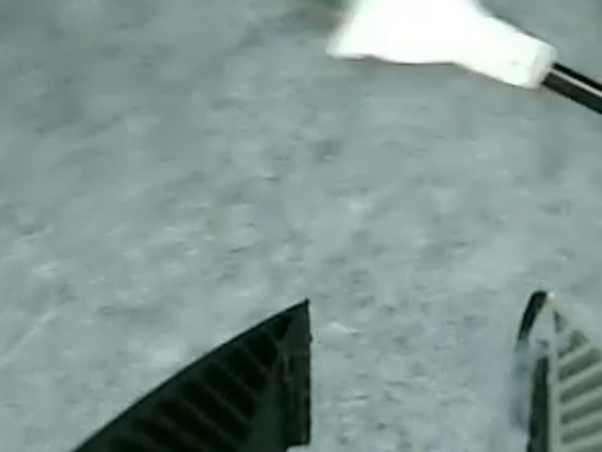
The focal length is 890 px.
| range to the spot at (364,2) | 16 centimetres |
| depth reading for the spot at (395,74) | 18 centimetres |
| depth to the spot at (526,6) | 17 centimetres |
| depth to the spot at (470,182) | 19 centimetres |
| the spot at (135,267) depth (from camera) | 20 centimetres |
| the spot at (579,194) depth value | 19 centimetres |
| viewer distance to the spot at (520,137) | 18 centimetres |
